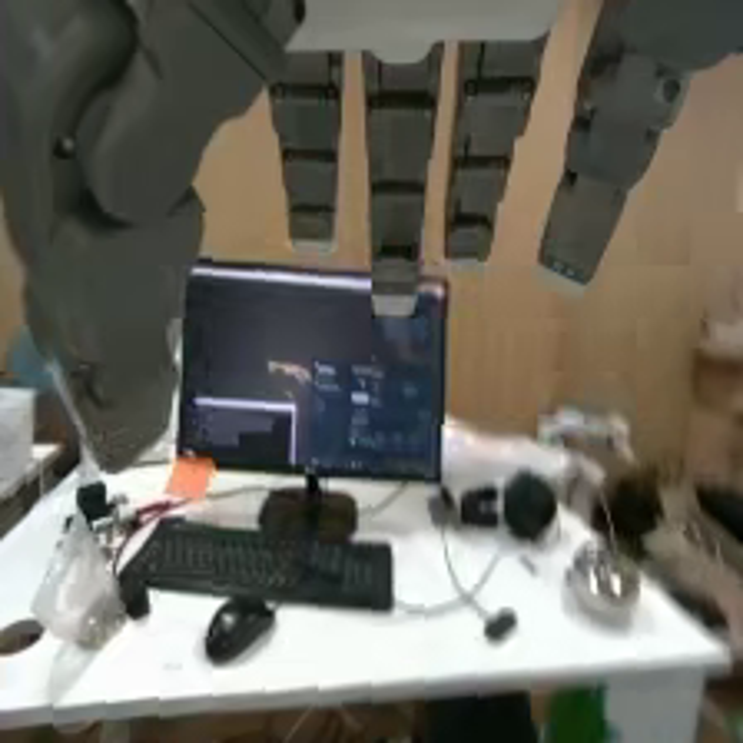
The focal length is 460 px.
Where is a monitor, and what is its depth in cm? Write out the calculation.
Position in the image: (286, 369)
Edges: (185, 364), (443, 380)
Apparent size = √((443 - 185)² + (380 - 364)²) = 258 px
Real size ≈ 53.7 cm
Distance from the camera = focal length × real size / apparent size = 460 × 53.7 / 258 = 95.7 cm
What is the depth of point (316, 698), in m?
0.591
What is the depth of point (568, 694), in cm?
118.0
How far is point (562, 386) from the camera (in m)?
3.099
